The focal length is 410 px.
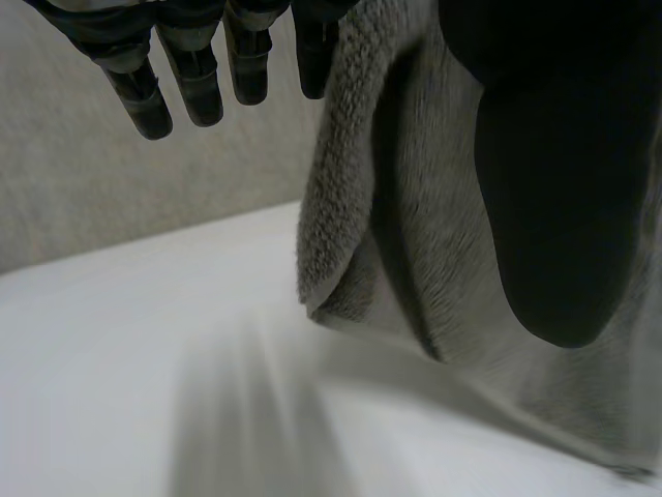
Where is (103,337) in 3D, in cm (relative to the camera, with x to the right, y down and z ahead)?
(-22.1, 8.2, 39.1)

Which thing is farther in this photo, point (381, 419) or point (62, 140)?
point (62, 140)

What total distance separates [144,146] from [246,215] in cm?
19.5

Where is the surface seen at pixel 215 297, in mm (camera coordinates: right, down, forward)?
(-122, 48, 427)

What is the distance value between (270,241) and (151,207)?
25.4 centimetres

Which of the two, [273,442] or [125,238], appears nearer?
[273,442]

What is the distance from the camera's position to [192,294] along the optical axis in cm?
44.5

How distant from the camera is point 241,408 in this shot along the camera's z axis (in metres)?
0.272

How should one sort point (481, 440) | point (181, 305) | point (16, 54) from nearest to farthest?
point (481, 440) → point (181, 305) → point (16, 54)

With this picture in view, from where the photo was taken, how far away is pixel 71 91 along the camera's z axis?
1.936 feet

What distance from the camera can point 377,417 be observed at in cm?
25.5

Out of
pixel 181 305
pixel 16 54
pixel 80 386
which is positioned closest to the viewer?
pixel 80 386

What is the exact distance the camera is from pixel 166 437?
0.845 ft

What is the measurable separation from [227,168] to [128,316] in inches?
13.48

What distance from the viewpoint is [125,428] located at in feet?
0.890

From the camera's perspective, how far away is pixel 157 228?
690mm

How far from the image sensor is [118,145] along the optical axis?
24.85 inches

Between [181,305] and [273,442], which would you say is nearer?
[273,442]

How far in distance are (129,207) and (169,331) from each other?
0.371 m

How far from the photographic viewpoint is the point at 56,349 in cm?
38.4

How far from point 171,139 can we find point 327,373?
514 millimetres

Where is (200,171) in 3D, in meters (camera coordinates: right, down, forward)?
(-0.221, -0.135, 0.679)

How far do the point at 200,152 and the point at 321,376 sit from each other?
501 mm
